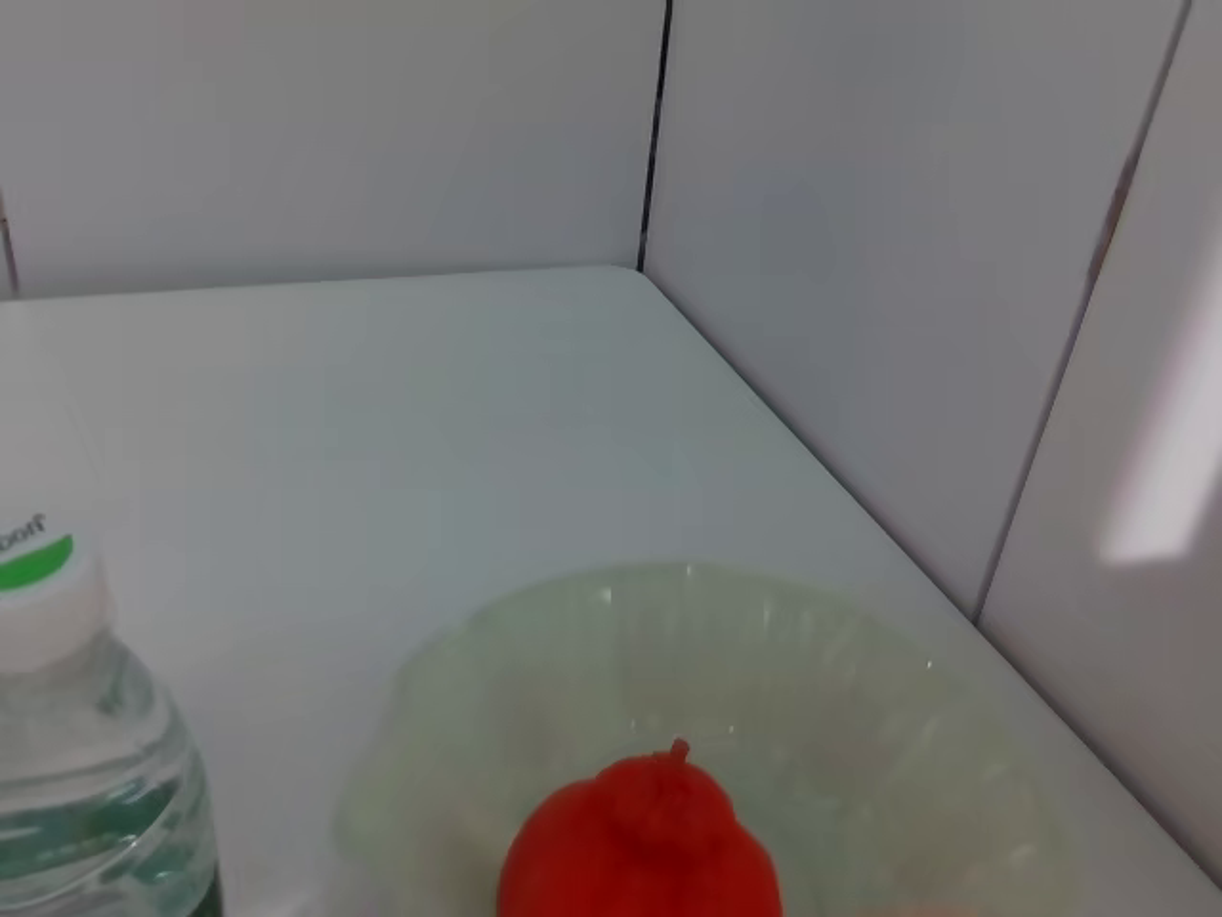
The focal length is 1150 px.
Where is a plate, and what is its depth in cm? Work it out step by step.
Location: (917, 709)
Opposite edges: (379, 740), (1014, 740)
Size in the image = 1014 - 379 = 635 px
Physical size ≈ 21.3 cm
Depth = focal length * physical size / size in the image = 1150 * 21.3 / 635 = 38.6 cm
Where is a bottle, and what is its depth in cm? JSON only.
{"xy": [79, 765], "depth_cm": 24.2}
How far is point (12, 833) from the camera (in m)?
0.243
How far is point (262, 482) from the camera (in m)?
0.562
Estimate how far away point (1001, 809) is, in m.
0.386
